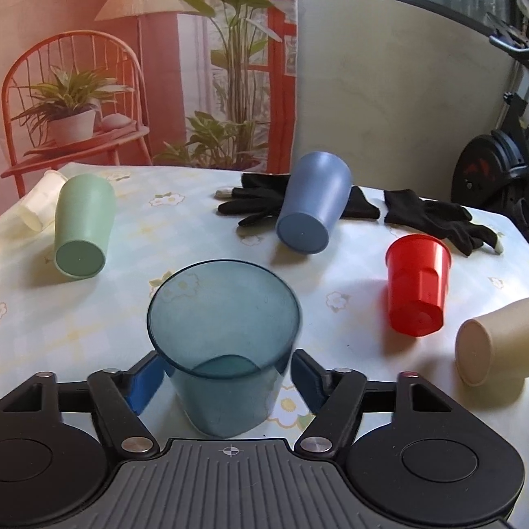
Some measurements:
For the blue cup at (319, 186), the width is 5.9 cm.
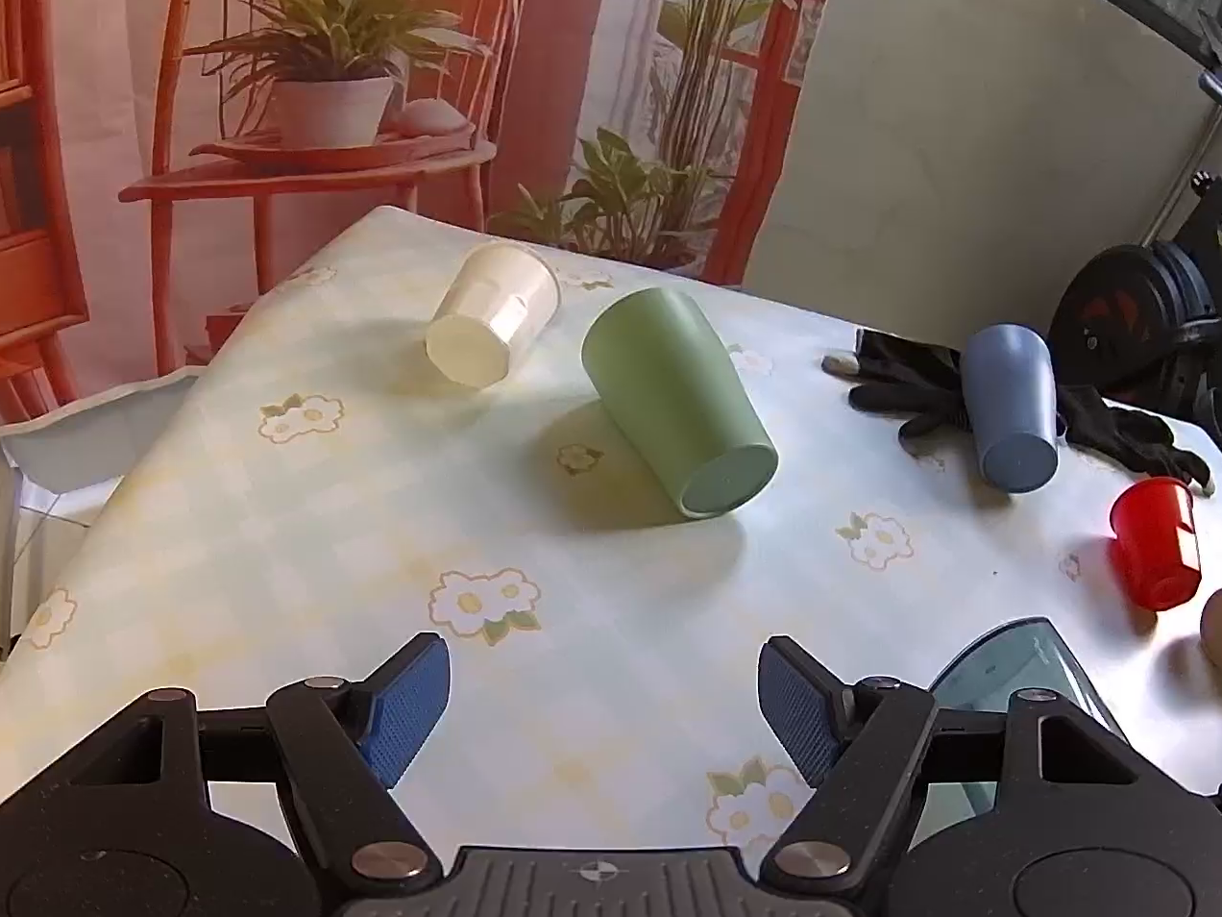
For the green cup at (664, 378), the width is 6.0 cm.
